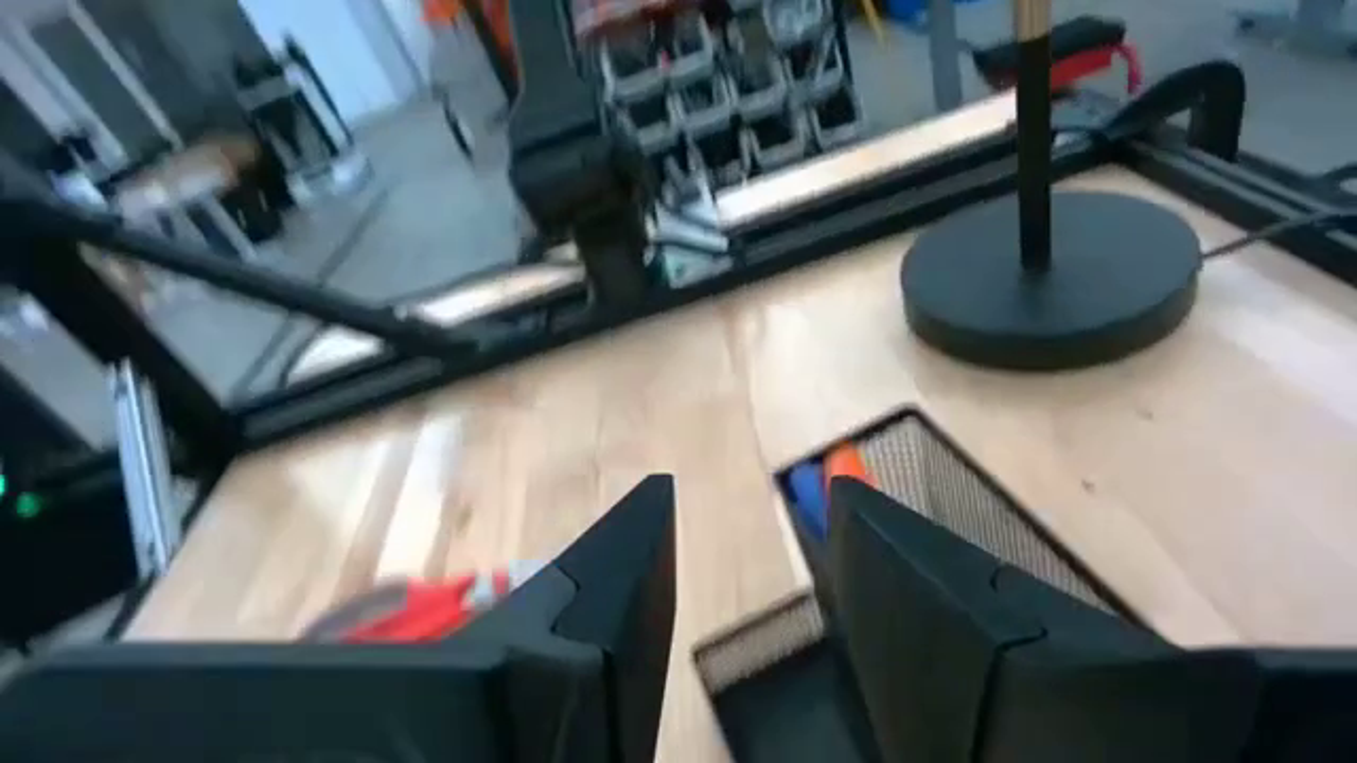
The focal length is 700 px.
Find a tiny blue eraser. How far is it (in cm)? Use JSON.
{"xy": [808, 473], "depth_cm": 20.8}
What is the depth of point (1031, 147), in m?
0.35
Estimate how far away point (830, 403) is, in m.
0.39
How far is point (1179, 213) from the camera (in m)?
0.41
